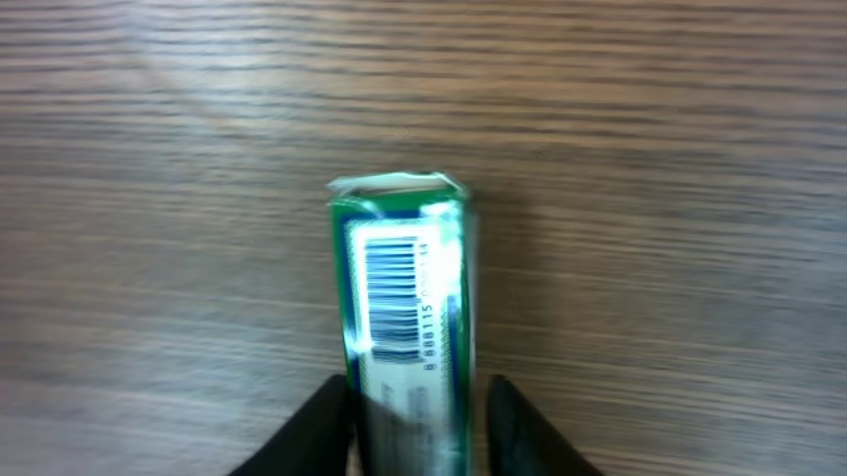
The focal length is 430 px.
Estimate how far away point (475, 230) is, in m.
0.110
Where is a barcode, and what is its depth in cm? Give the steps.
Pixel: (389, 251)
Endpoints: (390, 239), (394, 363)
Apparent span = √((394 - 390)² + (363 - 239)²) = 124 px
Actual span ≈ 2.3 cm
Depth = focal length × actual span / apparent span = 430 × 2.3 / 124 = 8.0 cm
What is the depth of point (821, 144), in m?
0.096
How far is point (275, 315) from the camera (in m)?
0.121
